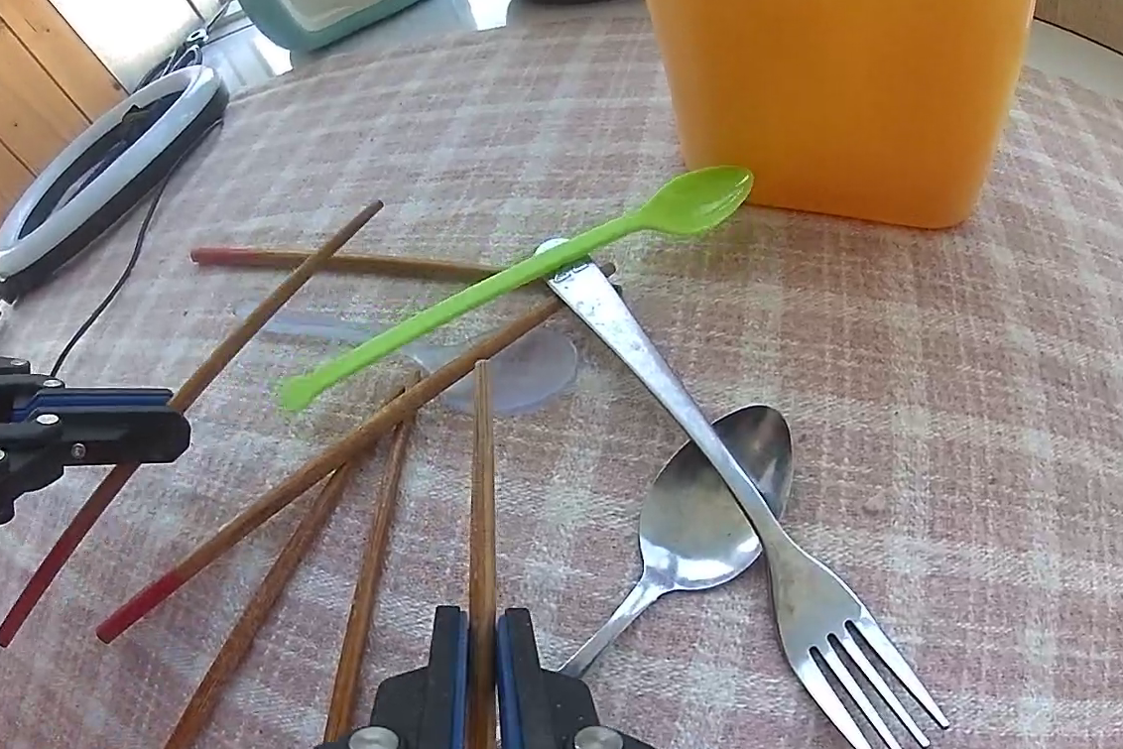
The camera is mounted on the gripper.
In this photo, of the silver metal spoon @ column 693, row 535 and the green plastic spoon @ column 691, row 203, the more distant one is the green plastic spoon.
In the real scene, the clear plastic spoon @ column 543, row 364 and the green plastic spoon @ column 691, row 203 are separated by 2.8 inches, point to point.
